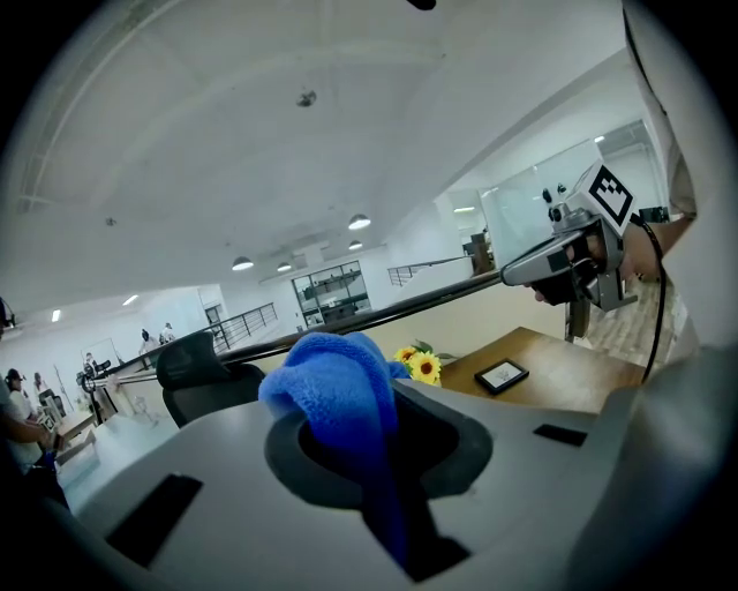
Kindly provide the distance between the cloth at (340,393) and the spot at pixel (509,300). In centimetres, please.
90 centimetres or so.

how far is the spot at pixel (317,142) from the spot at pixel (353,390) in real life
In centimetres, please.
I'd say 328 centimetres.

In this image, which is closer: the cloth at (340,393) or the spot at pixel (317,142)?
That would be the cloth at (340,393).

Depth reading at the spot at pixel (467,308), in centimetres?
66 centimetres.

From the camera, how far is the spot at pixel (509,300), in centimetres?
The spot at pixel (509,300) sits about 69 centimetres away.

